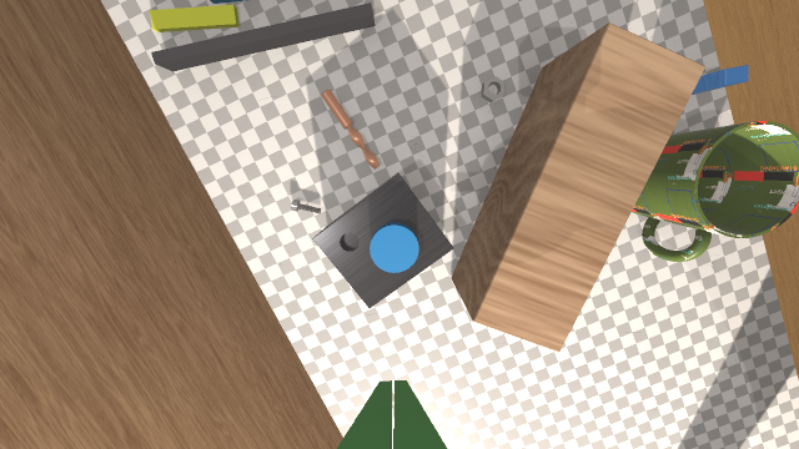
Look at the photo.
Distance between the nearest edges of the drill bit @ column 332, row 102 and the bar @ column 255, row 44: 47 mm
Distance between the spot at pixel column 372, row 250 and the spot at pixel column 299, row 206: 109 mm
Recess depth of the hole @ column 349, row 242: 9 mm
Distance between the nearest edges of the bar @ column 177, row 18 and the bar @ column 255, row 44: 15 mm
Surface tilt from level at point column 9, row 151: 90 deg
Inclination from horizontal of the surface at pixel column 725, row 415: 0 deg
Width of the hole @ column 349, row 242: 16 mm
